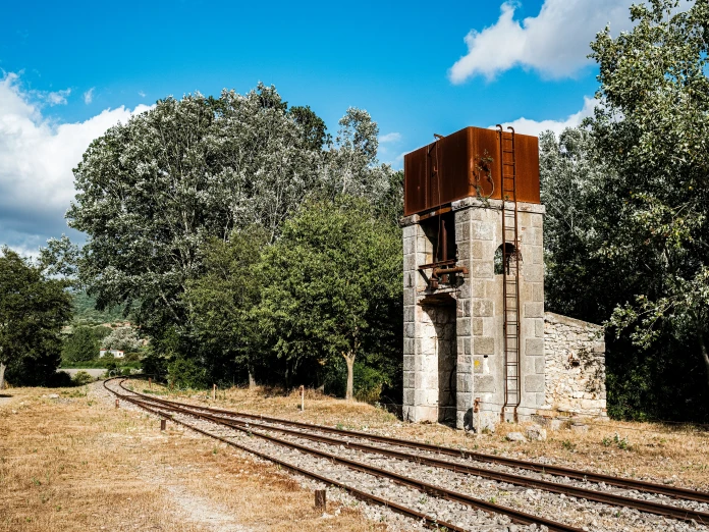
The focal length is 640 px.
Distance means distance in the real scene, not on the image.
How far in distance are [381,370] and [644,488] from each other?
23.3 m

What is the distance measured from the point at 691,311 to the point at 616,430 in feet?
14.8

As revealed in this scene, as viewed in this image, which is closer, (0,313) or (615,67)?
(615,67)

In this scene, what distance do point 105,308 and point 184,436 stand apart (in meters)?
31.4

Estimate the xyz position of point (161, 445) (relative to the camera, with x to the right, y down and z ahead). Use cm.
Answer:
(-532, 495, 1760)

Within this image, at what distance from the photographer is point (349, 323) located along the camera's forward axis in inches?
1137

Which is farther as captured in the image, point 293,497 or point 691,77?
point 691,77

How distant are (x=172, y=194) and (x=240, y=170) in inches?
209

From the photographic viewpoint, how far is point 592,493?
10.8 m

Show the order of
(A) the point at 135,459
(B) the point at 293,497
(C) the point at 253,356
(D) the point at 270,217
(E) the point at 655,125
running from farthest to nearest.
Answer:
(D) the point at 270,217
(C) the point at 253,356
(E) the point at 655,125
(A) the point at 135,459
(B) the point at 293,497

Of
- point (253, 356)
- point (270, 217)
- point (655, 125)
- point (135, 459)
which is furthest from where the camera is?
point (270, 217)

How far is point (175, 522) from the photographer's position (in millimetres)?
9675

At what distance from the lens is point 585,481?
1211 cm

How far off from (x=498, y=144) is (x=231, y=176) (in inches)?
1078

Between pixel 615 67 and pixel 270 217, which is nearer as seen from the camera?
pixel 615 67

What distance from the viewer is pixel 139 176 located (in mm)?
42714

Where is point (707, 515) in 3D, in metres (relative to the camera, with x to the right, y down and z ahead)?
(5.13, 3.62, 9.40)

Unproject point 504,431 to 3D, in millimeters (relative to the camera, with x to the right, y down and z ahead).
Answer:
(4402, 4852, 18874)

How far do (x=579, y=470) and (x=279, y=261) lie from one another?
2072cm

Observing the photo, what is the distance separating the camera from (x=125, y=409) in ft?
95.3

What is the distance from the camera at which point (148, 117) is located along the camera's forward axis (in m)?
43.9

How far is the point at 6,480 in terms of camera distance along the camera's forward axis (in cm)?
1272

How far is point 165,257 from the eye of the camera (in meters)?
45.6
